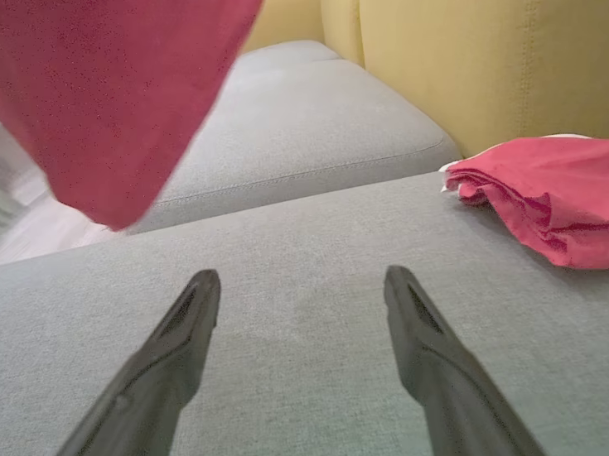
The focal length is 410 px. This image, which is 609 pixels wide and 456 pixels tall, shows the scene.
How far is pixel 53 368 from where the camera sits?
23.9 centimetres

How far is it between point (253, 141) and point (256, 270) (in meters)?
0.432

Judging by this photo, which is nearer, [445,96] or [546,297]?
[546,297]

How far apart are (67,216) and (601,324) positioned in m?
1.773

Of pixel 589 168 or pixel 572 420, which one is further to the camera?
pixel 589 168

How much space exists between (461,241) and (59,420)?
268 millimetres

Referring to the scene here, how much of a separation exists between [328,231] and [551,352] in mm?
181

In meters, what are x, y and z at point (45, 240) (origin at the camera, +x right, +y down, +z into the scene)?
(-0.924, 0.044, 1.430)

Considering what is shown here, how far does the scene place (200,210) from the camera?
1.993ft

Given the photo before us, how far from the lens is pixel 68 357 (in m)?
0.245

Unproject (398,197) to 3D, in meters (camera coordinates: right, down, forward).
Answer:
(0.087, -0.028, 0.380)

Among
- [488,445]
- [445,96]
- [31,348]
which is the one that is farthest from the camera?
[445,96]

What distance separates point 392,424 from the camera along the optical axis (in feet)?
0.575

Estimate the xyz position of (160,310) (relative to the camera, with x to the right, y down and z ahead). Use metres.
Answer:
(-0.097, 0.056, 0.271)

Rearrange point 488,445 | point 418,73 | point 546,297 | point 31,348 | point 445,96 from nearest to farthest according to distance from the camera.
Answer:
point 488,445 < point 546,297 < point 31,348 < point 445,96 < point 418,73

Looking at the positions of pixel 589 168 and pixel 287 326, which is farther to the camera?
pixel 589 168

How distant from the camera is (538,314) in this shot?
0.217 metres

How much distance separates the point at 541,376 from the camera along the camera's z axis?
0.184m

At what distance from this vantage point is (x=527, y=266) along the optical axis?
253 millimetres

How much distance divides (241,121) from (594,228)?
684 mm

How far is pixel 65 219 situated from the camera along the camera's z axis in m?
1.584

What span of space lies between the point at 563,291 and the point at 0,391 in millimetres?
331

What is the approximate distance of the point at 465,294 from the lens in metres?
0.239
